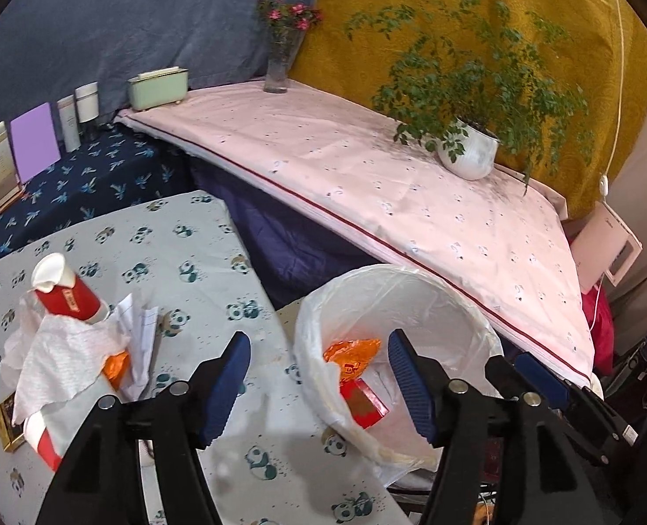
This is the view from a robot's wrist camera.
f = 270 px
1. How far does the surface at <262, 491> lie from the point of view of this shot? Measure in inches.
Roughly 6.2 in.
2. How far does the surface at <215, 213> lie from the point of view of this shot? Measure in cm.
Estimated at 38.6 cm.
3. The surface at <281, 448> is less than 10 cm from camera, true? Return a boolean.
False
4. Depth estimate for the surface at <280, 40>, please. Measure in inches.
29.3 in or so.
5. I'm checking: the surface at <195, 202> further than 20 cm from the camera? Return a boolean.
True
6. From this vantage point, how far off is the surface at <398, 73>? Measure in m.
It's about 0.525 m away.
